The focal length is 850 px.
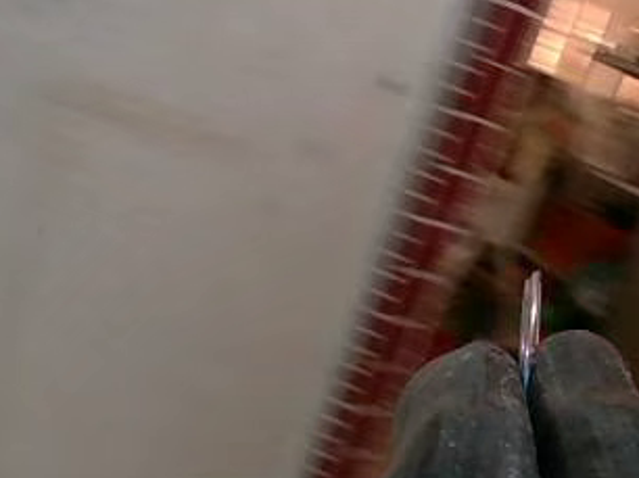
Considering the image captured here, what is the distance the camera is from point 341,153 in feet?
2.69

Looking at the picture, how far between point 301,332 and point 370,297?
79 mm

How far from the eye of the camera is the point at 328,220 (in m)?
0.83

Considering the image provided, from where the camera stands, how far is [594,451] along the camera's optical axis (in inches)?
2.60

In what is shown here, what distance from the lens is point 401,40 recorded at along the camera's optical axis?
808mm

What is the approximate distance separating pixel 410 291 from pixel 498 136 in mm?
181

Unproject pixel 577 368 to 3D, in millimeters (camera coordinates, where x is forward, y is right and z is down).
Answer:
(83, 26, 13)

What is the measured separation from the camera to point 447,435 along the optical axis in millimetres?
71

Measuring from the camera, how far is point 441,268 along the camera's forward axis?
2.872 ft

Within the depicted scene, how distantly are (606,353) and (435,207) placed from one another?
76.7 cm

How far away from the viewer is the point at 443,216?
0.85m

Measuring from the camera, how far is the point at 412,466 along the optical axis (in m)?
0.07

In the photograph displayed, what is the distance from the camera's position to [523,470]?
0.07 meters

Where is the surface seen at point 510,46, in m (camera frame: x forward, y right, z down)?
(0.813, 0.184, -0.183)

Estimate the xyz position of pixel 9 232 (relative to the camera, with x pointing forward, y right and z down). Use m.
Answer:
(0.717, -0.244, -0.003)
